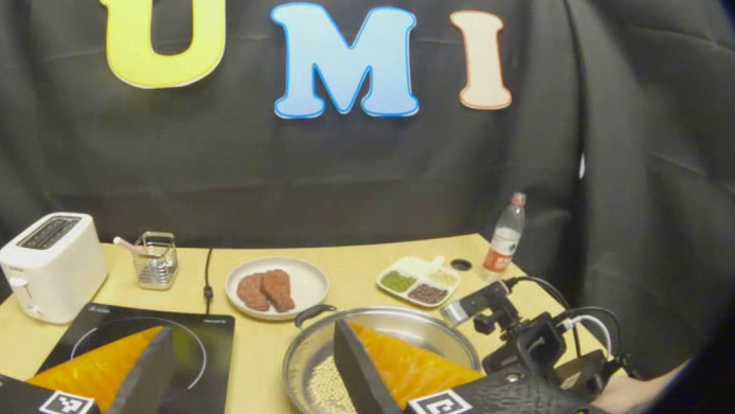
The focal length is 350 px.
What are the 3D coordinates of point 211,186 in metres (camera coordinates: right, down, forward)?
(-0.396, -0.054, 0.796)

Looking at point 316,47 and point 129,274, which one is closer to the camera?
point 129,274

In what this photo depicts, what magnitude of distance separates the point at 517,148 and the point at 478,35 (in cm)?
40.9

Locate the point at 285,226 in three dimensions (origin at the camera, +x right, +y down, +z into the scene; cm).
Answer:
(-22.2, 6.1, 90.7)

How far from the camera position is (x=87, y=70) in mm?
546

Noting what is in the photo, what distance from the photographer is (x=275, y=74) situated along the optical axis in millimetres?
733

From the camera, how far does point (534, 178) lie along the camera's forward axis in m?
1.08

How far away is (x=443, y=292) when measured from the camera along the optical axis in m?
0.74

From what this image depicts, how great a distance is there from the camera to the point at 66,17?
1.502ft

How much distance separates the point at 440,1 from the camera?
30.36 inches

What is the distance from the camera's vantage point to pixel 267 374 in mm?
473

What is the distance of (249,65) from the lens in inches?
27.66

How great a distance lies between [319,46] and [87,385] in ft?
2.77

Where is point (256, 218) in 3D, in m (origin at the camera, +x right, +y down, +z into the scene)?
(-0.294, 0.039, 0.873)

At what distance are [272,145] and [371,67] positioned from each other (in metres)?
0.34

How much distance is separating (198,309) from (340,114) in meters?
0.62

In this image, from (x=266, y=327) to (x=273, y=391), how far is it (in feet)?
0.54

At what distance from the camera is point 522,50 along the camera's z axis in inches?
35.09

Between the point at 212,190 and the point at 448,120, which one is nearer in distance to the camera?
the point at 212,190

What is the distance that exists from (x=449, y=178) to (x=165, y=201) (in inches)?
31.70

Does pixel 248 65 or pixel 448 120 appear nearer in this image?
pixel 248 65
